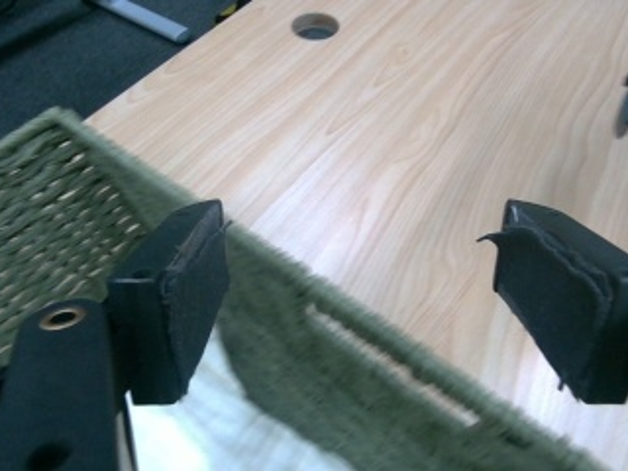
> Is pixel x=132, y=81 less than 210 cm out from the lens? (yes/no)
Yes
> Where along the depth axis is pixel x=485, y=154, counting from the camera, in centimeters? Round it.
Depth: 34 cm.
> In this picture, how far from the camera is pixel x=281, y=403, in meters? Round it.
It's about 0.23 m away.
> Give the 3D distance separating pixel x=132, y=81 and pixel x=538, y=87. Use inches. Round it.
About 52 in apart.
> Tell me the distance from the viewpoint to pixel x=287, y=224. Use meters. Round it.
0.31 m or so.
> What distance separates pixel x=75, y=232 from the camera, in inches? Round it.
It's roughly 10 in from the lens.
